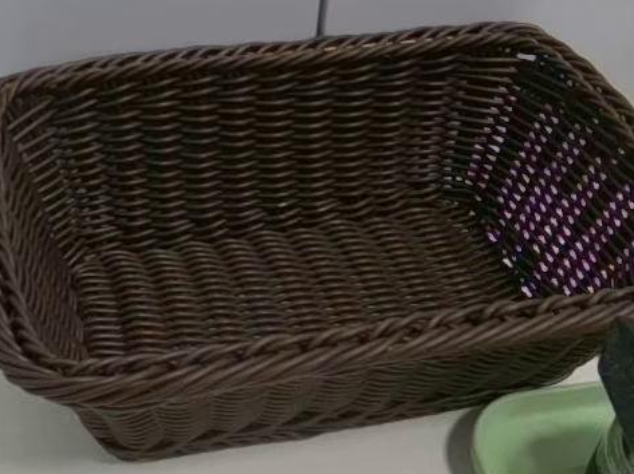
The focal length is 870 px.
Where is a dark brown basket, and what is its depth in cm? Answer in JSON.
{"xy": [319, 234], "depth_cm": 47.6}
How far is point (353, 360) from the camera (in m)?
0.30
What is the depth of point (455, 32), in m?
0.43
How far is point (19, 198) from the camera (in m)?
0.39
